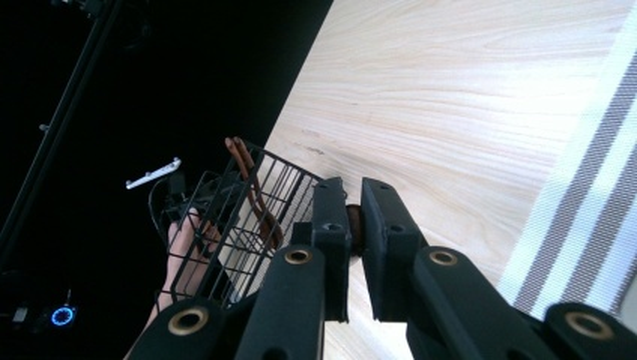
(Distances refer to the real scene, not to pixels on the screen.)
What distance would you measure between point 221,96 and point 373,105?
0.830m

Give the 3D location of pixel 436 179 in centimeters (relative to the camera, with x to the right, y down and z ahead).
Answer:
(11.4, -0.1, 31.5)

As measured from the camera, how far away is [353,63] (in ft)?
1.657

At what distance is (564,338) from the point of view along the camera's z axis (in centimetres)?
4.9

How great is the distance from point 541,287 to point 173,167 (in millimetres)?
475

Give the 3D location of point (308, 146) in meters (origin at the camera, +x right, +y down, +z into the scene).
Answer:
(-0.015, -0.054, 0.524)

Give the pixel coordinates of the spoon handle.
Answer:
(355,222)

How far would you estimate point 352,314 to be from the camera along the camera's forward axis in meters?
0.335

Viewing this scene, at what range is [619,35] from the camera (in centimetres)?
23.7

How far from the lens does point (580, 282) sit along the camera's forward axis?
0.669 ft

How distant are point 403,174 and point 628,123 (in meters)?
0.179

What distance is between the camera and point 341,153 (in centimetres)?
44.8

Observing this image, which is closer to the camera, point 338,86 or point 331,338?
point 331,338

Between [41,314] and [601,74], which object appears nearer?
[601,74]

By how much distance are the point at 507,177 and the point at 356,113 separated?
234mm

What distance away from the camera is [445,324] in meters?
0.054

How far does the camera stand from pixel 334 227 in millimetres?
80

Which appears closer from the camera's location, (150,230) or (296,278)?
(296,278)
